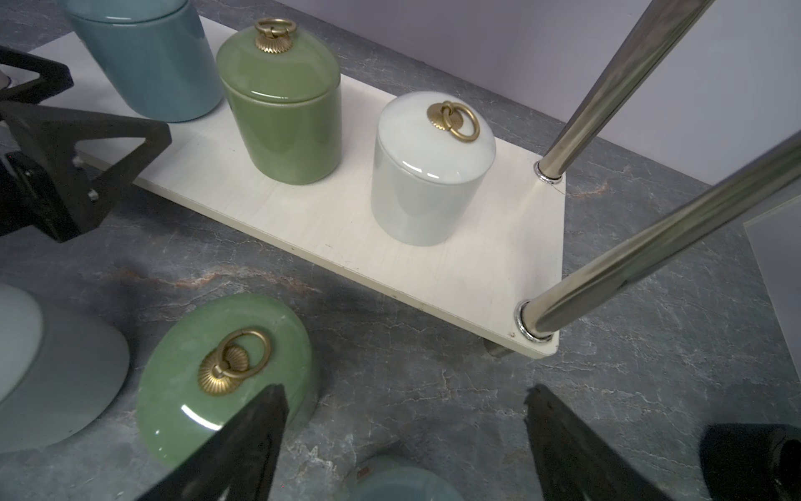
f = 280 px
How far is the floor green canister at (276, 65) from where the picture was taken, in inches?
6.6 in

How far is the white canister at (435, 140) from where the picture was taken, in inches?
6.2 in

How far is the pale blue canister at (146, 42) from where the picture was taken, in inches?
7.4 in

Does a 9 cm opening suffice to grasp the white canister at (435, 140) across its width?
yes

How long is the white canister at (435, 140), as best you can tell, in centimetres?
9.7 cm

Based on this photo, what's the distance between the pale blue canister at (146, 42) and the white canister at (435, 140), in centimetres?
20.5 cm

